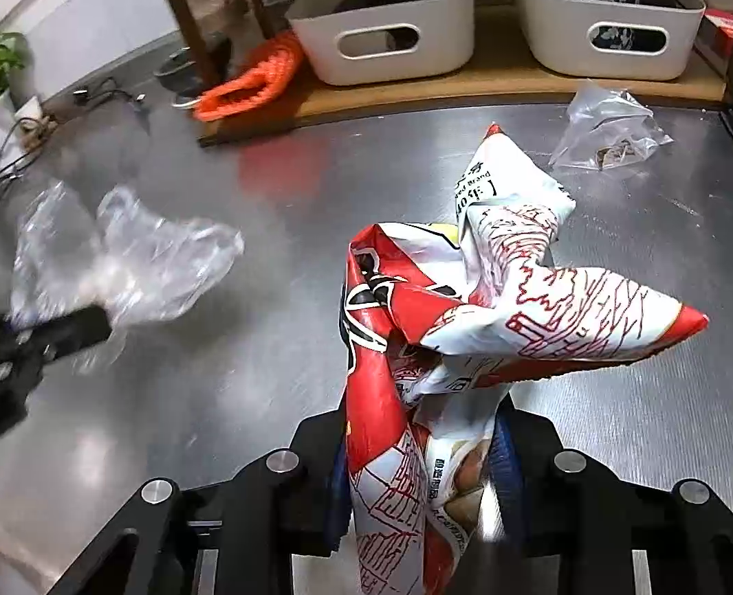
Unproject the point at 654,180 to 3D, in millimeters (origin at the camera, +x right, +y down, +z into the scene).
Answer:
(160, -66, 191)

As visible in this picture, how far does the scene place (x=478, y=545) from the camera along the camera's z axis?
0.127 m

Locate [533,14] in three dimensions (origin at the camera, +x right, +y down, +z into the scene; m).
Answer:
(0.110, -0.197, 0.228)

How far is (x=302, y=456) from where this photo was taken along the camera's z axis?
3.27 inches

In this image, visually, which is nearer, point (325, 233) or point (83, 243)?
point (83, 243)

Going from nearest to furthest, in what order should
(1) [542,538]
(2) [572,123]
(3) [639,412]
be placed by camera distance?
(1) [542,538] → (3) [639,412] → (2) [572,123]

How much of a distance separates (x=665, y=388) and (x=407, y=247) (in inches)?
4.84

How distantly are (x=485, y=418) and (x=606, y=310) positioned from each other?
4.1 cm

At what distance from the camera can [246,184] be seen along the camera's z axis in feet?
0.898

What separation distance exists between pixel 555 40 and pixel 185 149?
0.309 m

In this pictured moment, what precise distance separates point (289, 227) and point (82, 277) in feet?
0.397

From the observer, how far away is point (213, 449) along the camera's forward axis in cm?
17.4

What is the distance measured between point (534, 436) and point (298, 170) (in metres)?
0.231

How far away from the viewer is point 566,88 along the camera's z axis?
0.797 ft

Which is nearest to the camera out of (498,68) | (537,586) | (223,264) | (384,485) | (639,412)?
(384,485)

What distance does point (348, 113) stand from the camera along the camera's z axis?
11.21 inches

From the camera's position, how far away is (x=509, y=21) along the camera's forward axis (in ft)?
1.059

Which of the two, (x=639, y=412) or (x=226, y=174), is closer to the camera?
(x=639, y=412)

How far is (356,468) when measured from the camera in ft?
0.273

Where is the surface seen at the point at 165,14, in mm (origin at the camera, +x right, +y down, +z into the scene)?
(-286, -371, 429)

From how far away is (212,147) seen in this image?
0.320 metres

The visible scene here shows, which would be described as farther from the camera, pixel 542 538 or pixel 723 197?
pixel 723 197

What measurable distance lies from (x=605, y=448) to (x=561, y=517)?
9.1 cm
